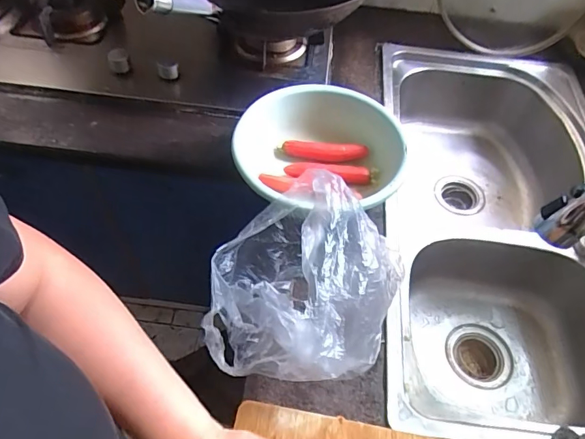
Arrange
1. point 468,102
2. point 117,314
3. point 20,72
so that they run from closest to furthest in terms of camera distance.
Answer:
point 117,314 → point 20,72 → point 468,102

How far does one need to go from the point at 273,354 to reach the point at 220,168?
38.2 cm

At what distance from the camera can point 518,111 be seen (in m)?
1.03

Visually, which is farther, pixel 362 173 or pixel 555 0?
pixel 555 0

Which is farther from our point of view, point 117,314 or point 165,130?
point 165,130

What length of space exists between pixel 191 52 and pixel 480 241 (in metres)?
0.73

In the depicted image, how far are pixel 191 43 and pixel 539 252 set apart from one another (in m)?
0.81

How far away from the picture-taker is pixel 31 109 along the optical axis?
827 mm

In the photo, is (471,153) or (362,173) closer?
(362,173)

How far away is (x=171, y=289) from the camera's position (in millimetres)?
1060

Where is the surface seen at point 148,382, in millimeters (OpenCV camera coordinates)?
(-120, 136, 367)

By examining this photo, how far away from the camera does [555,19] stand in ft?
3.58

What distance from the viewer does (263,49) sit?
2.945ft

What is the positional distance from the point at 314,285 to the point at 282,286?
176 mm

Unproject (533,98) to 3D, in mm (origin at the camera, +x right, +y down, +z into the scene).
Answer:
(534, -267, 990)

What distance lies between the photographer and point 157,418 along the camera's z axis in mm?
362

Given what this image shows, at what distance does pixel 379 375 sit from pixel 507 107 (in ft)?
2.49

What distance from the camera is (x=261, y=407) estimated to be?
1.721 feet

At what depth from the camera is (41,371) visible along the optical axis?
234mm

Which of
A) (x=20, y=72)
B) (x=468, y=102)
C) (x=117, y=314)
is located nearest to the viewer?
(x=117, y=314)

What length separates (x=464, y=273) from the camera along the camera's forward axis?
79.3 cm

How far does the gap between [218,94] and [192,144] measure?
305 millimetres

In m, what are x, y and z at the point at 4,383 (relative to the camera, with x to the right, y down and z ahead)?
(-0.138, 0.079, 0.212)
